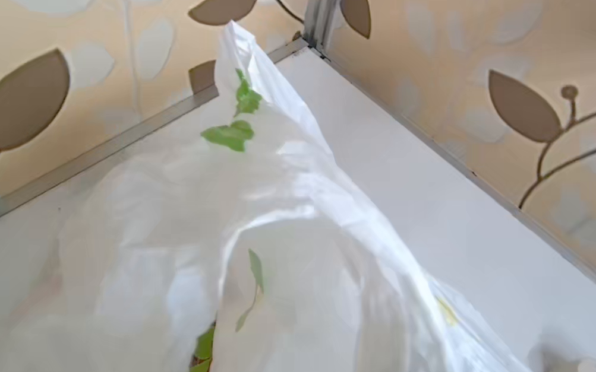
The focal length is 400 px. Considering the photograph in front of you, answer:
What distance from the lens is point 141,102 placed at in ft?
1.634

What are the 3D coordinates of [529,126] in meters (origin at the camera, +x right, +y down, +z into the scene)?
(0.298, -0.072, 0.515)

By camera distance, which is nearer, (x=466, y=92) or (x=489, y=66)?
(x=489, y=66)

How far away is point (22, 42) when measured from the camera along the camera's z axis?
1.158 ft

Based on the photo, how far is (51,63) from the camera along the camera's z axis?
38.4 cm

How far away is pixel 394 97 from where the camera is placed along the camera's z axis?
645 mm

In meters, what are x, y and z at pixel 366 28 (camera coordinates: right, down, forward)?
(0.106, -0.231, 0.618)

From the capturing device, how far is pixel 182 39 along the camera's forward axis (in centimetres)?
48.5

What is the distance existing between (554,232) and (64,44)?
645 millimetres

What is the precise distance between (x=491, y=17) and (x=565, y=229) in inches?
11.38

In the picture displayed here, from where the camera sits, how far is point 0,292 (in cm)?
37.2

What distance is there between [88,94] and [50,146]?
70mm

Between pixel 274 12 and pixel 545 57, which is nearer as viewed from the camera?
pixel 545 57

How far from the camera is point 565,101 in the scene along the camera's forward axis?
46.9 centimetres

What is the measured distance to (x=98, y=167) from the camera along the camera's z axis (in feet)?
1.504

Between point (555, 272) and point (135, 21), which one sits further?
point (555, 272)

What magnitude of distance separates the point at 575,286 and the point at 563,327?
58 mm
